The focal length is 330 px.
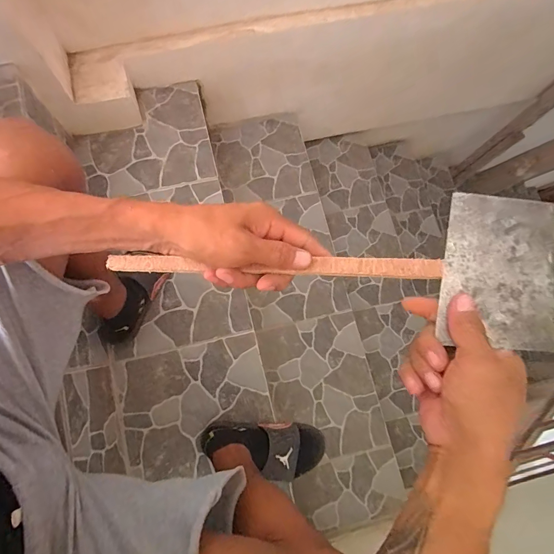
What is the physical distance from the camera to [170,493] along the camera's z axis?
396 mm

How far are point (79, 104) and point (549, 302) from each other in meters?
0.872

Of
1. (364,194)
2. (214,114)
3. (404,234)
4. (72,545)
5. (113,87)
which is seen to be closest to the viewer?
(72,545)

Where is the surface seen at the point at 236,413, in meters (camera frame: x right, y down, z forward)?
(-0.092, 0.300, 0.721)

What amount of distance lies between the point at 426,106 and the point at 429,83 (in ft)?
0.460

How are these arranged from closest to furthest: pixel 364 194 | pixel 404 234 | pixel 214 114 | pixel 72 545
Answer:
pixel 72 545
pixel 214 114
pixel 364 194
pixel 404 234

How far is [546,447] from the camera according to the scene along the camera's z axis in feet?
4.010

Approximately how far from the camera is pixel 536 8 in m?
0.948

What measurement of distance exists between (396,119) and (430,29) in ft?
1.284

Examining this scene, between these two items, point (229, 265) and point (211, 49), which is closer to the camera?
point (229, 265)

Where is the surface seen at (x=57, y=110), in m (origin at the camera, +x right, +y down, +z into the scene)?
(-0.483, -0.365, 0.691)

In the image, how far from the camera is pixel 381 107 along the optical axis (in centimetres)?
118.5

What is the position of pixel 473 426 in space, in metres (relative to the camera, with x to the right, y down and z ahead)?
(0.131, 0.101, 0.235)

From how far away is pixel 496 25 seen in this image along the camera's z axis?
0.969 metres

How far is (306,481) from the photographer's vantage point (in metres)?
0.890

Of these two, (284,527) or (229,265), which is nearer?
(229,265)

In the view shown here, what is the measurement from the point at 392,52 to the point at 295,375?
95.7cm

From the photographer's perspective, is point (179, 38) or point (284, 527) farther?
point (179, 38)

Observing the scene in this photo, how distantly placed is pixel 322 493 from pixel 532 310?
82.9cm

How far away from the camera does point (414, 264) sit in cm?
30.1

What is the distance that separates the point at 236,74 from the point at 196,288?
592 mm

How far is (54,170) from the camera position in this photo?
30.3 centimetres

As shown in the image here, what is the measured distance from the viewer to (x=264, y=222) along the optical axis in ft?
0.916
